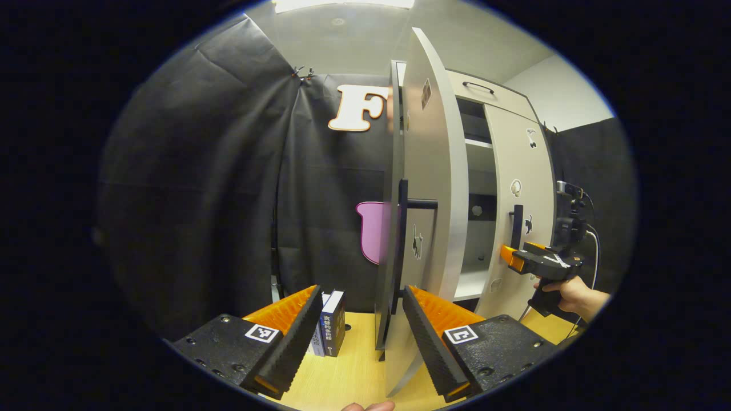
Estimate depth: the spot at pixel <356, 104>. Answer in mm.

Close to 704 millimetres.

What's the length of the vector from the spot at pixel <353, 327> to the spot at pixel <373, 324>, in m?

Straight line: 0.094 metres.

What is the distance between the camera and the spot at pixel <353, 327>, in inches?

I'd estimate 24.6 inches.

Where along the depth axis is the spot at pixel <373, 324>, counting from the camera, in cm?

Somewhere near 65.3 centimetres.

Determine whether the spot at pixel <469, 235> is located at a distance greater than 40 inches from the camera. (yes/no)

no

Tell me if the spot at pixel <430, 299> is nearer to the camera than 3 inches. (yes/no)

no

